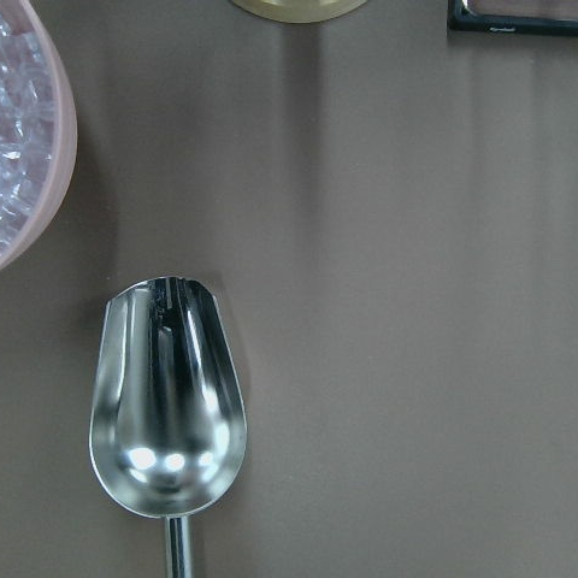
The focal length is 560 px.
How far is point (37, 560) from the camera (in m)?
0.390
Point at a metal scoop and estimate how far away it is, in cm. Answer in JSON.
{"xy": [167, 412], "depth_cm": 35.0}
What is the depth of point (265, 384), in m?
0.381
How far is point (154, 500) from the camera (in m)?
0.342
